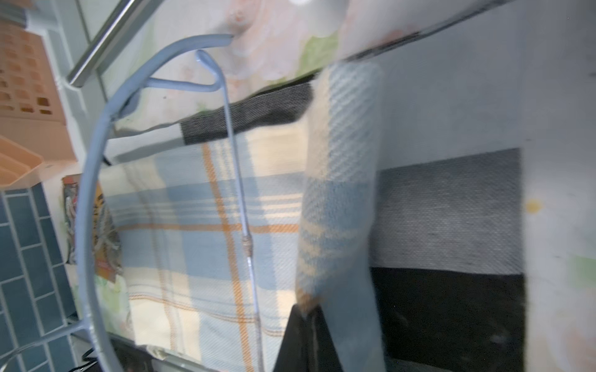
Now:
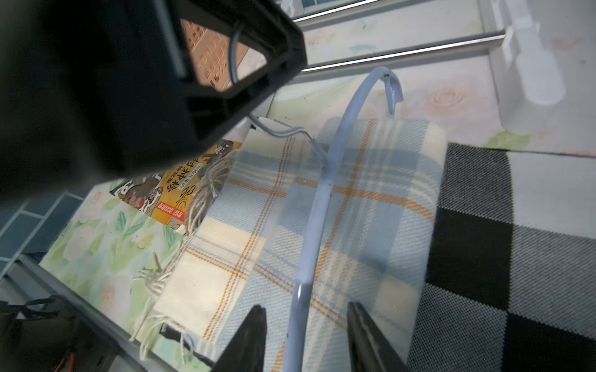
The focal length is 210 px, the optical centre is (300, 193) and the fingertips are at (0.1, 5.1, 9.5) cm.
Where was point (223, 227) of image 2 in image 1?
[138, 270]
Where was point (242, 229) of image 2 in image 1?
[150, 267]
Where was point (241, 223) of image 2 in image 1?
[147, 262]
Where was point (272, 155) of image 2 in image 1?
[127, 190]
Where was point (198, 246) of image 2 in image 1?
[134, 291]
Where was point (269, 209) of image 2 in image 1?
[157, 243]
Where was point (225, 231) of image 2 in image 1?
[142, 272]
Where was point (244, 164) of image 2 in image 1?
[117, 208]
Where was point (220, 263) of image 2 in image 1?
[154, 298]
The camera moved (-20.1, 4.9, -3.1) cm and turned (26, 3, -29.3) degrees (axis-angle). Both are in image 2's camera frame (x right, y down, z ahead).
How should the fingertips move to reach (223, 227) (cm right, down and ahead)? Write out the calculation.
Match in image 1: (138, 270)
Lens distortion: small
Corrected for the turn = (138, 270) rotated by (-26, -3, 29.3) degrees = (34, 277)
Parallax in x = 34 - 223 = -189 px
Pixels from centre = 34 - 300 = -266 px
Depth = (focal length * move right - pixels from centre * move ahead) / parallax = (210 * (-20.1) - (-266) * (-3.1)) / (-189) = (-4221 - 824.6) / (-189) = -5045.6 / (-189) = 26.7 cm
Right of the camera ~ -9.9 cm
Down from the camera ~ 4.1 cm
Offset = (right, down, depth) - fingertips = (-9.9, 4.1, 26.7) - (0.1, 5.1, 9.5) = (-10.0, -1.0, 17.2) cm
If I closed now, would that point be between the fingertips? no
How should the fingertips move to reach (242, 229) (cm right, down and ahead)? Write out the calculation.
Match in image 1: (150, 267)
Lens distortion: small
Corrected for the turn = (150, 267) rotated by (-26, -3, 29.3) degrees = (49, 281)
Parallax in x = 49 - 242 = -193 px
Pixels from centre = 49 - 300 = -251 px
Depth = (focal length * move right - pixels from centre * move ahead) / parallax = (210 * (-20.1) - (-251) * (-3.1)) / (-193) = (-4221 - 778.1) / (-193) = -4999.1 / (-193) = 25.9 cm
Right of the camera ~ -7.2 cm
Down from the camera ~ 4.2 cm
Offset = (right, down, depth) - fingertips = (-7.2, 4.2, 25.9) - (0.1, 5.1, 9.5) = (-7.3, -0.9, 16.4) cm
If I closed now, would that point be between the fingertips? no
